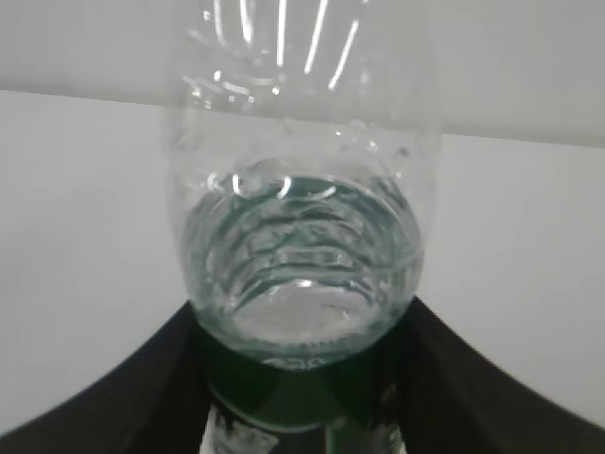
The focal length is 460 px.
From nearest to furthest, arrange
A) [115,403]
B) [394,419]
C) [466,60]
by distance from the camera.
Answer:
[115,403], [394,419], [466,60]

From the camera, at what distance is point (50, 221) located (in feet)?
1.123

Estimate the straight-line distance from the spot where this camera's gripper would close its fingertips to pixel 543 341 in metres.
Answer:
0.171

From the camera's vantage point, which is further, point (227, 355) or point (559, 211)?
point (559, 211)

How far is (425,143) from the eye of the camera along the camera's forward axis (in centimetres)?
40.4

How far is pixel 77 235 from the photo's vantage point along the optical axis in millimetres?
327

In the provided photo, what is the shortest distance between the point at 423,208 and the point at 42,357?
0.253 metres

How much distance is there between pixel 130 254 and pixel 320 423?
25.0cm

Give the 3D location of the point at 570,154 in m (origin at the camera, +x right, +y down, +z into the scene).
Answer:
(0.218, -0.045, 0.383)

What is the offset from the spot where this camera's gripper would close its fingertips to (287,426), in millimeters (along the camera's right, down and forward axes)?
(-2, 15, -34)

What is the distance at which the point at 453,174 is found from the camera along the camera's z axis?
36.9 centimetres

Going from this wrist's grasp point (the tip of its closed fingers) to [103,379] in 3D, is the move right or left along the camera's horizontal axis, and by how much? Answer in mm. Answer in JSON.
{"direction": "left", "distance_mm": 33}

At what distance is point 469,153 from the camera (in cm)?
39.4

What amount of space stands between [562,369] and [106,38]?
19.55 inches

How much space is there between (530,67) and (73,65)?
0.470m

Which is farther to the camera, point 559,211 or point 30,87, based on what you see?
point 30,87

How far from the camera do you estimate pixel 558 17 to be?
35.3 cm

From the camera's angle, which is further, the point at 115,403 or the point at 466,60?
the point at 466,60

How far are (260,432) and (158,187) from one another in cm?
31.0

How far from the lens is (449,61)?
39.7 cm

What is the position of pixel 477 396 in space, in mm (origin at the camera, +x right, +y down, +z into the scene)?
(27, 29, 72)

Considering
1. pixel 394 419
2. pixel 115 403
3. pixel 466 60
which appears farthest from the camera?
pixel 466 60

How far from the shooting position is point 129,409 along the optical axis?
7.0 centimetres

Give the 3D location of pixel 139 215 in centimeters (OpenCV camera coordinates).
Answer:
(-12.2, 0.4, 34.5)

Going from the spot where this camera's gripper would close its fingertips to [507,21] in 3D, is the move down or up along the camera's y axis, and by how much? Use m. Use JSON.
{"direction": "up", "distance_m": 0.173}

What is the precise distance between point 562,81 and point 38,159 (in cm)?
45.7

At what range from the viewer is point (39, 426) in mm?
65
